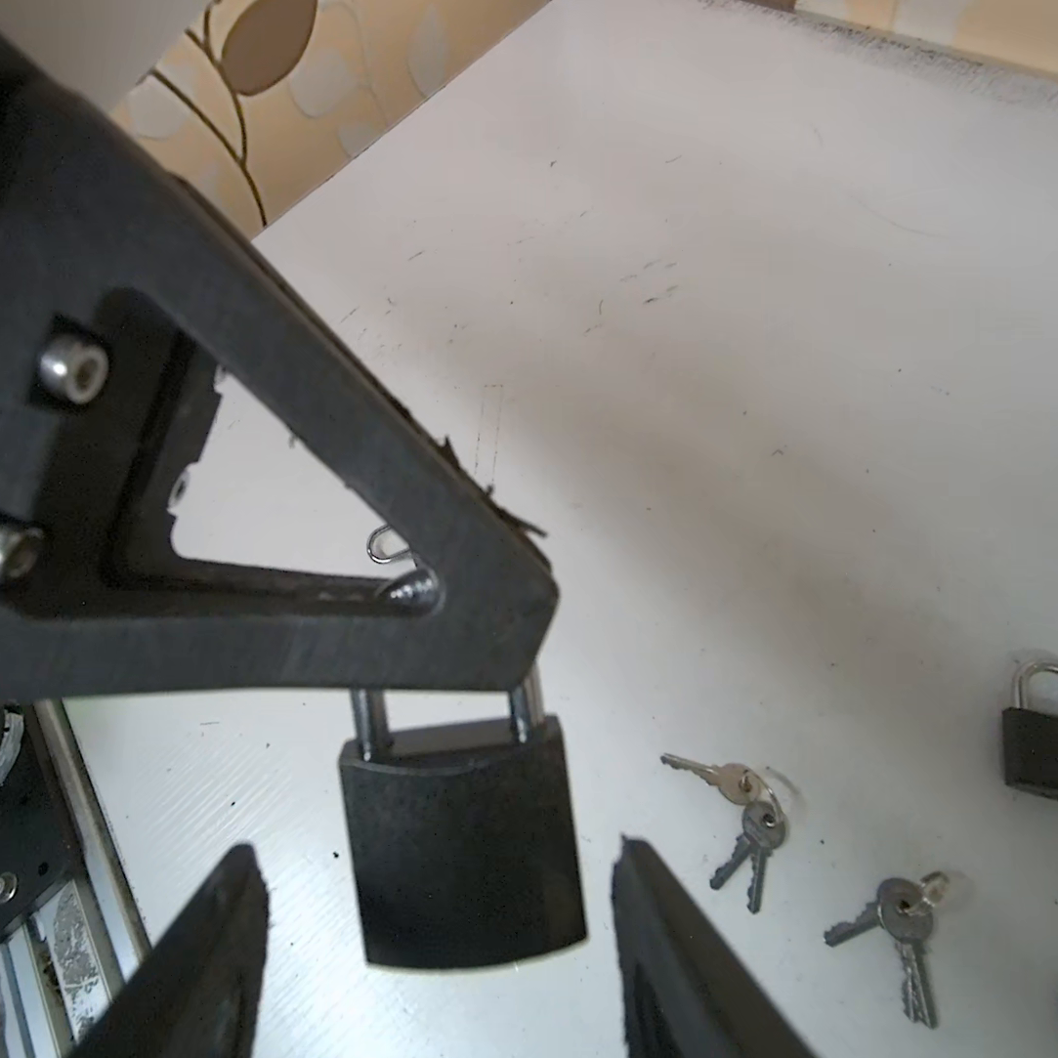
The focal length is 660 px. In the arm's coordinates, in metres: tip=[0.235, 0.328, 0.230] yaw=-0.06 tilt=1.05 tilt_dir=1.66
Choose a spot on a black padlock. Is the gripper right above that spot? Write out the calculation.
Black padlock: at (458, 826)
Where the gripper would land: (433, 878)
Error right in the image ≈ 0.006 m
Error up in the image ≈ 0.005 m
Image right, in the arm's axes = (cos(yaw), sin(yaw)) = (cos(-0.06), sin(-0.06)) = (0.998, -0.060)
Image up, in the arm's axes = (-sin(yaw), cos(yaw)) = (0.060, 0.998)
Move = error right × image right + error up × image up = 0.006 × (0.998, -0.060) + 0.005 × (0.060, 0.998) = (0.006, 0.005) m
Target = tip + move = (0.235, 0.328) + (0.006, 0.005) = (0.241, 0.333) m
Distance to move = √(0.006² + 0.005²) = 0.008 m
Lined up (within 0.02 m)? 0.008 < 0.02, so yes
